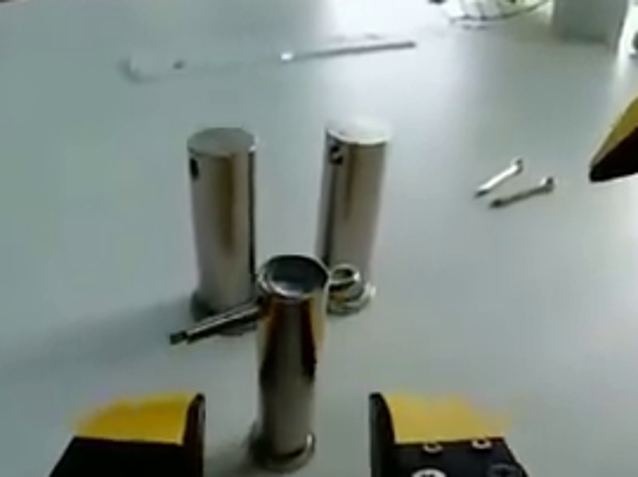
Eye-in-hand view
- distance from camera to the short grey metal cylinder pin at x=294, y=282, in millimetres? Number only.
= 93
